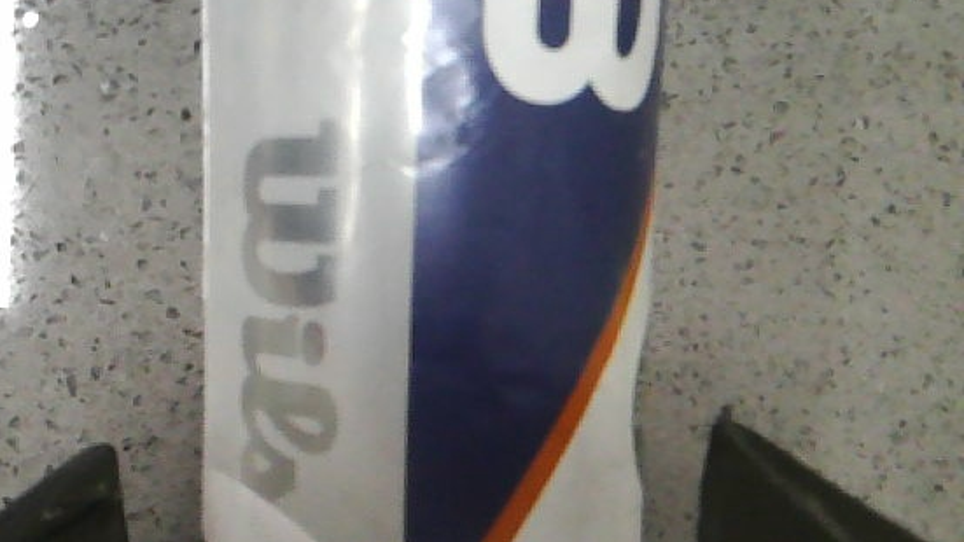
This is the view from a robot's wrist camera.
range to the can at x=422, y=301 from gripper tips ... 2.9 cm
